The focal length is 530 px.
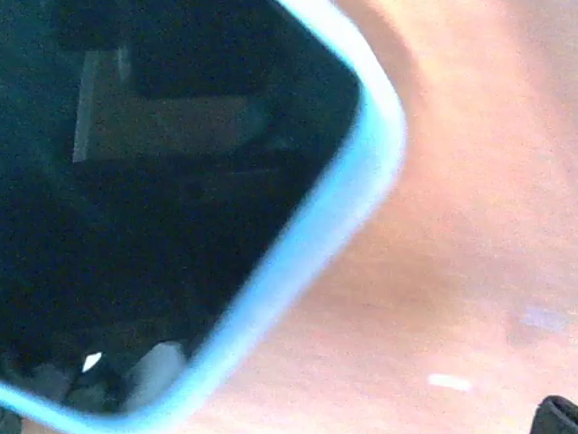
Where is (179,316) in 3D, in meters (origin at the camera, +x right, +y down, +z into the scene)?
(-0.019, 0.017, 0.092)

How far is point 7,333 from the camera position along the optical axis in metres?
0.09

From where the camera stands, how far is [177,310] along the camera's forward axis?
91 mm

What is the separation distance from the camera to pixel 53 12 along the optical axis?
72mm

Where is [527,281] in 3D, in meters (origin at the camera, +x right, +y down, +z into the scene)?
(0.046, 0.013, 0.104)

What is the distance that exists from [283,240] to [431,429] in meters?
0.06

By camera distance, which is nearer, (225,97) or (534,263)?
(225,97)

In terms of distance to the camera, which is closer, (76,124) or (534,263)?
(76,124)

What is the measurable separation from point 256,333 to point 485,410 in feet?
0.18

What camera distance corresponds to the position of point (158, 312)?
0.298 feet

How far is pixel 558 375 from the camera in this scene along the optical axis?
115 millimetres

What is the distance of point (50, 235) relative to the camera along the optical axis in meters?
0.08

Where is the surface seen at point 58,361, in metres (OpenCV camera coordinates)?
(-0.041, 0.025, 0.090)

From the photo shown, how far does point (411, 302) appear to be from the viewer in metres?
0.10

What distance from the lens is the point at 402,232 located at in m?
0.10

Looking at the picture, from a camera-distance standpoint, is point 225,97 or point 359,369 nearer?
point 225,97

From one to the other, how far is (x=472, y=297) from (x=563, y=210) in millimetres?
23

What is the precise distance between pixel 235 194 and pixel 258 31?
2.5 centimetres

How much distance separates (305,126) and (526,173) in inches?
1.63

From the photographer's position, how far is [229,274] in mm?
91

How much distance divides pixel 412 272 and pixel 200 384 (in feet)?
0.15
